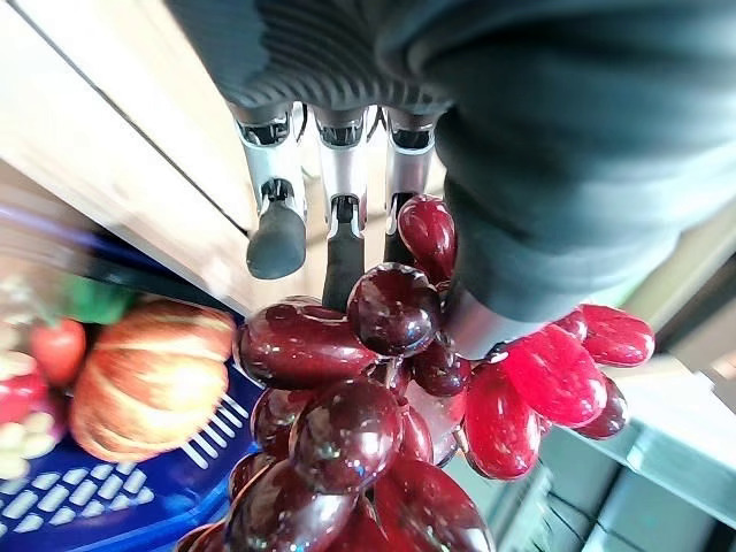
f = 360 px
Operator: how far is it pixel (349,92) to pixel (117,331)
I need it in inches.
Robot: Somewhere around 15.0 in.
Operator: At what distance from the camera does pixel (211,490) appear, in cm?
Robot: Somewhere near 44.0 cm.
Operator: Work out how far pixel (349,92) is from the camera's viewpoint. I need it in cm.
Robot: 7.3 cm.
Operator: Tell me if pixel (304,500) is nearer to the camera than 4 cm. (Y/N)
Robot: N
